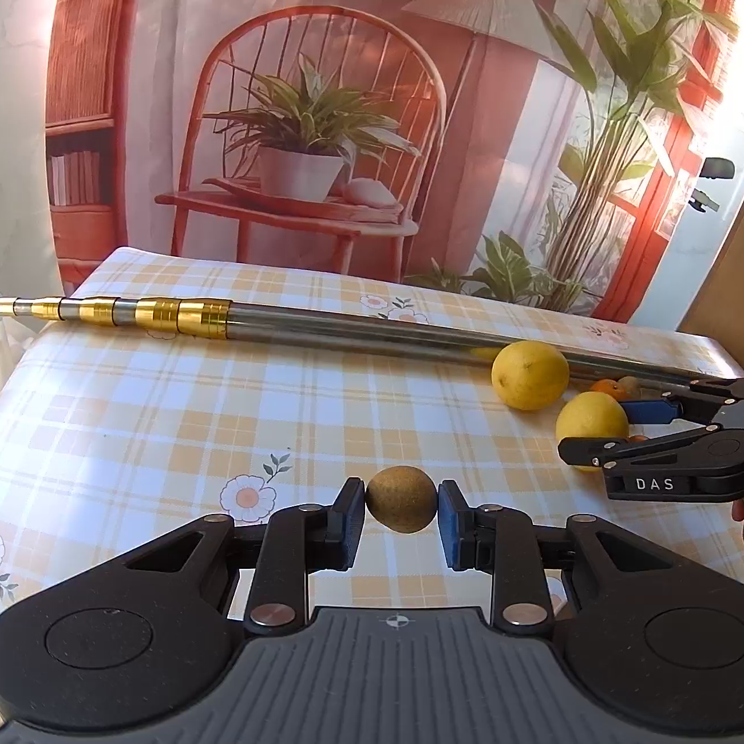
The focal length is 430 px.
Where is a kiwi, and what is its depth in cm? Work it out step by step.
Location: (401, 499)
Endpoints: (401, 465), (401, 533)
Size in the image = 533 - 465 = 68 px
Real size ~ 2.2 cm
Depth = focal length * real size / size in the image = 430 * 2.2 / 68 = 13.9 cm
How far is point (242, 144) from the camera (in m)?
0.579
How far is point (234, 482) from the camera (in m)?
0.226
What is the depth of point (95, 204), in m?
0.591
